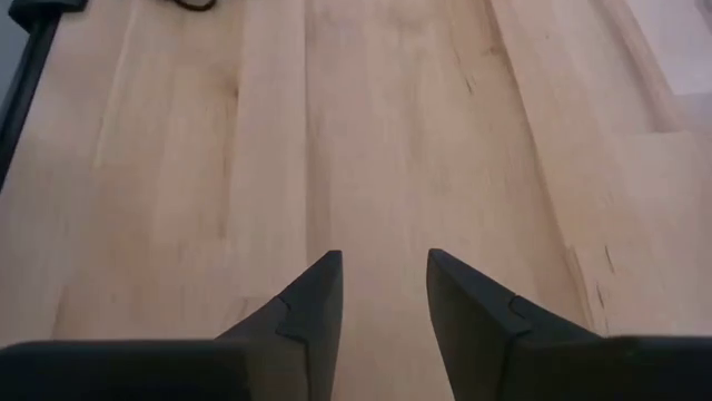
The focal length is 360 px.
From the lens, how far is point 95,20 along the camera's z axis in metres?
0.284

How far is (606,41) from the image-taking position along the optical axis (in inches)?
9.55

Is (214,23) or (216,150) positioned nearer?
(216,150)

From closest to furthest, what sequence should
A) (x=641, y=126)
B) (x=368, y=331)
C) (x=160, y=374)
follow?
(x=160, y=374) → (x=368, y=331) → (x=641, y=126)

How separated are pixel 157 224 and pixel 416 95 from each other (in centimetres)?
17.9

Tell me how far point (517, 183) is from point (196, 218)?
0.189 meters

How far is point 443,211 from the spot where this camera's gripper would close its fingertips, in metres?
0.104

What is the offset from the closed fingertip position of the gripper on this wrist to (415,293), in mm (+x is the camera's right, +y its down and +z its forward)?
(22, 29, 79)

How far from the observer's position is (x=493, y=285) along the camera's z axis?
0.266 ft

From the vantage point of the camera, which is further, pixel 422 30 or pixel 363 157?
pixel 422 30

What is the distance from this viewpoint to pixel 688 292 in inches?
7.07

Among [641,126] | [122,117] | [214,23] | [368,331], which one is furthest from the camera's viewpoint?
[214,23]

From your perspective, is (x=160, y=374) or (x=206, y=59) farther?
(x=206, y=59)

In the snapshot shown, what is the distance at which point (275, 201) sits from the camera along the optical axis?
0.214 meters

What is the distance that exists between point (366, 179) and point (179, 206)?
0.113 m

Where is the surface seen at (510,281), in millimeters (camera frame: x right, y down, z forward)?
(82, 41, 187)

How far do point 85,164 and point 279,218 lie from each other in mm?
138

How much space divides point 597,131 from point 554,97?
3.3cm

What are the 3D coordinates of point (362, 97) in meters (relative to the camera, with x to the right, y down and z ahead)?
(0.006, -0.069, 0.238)

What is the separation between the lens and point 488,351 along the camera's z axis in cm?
6.9

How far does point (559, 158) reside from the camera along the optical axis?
8.35 inches

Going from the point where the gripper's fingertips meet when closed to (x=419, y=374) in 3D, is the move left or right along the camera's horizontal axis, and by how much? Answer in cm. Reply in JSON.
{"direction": "right", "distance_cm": 2.2}

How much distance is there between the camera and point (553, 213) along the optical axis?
20.0 cm

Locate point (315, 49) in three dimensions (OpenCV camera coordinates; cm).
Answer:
(-2.7, -10.9, 25.6)

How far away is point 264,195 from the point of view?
0.706 ft

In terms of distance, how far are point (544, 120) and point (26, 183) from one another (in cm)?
33.1

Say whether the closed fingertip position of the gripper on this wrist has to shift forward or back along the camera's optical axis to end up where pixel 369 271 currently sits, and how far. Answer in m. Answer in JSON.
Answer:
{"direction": "forward", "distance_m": 0.085}
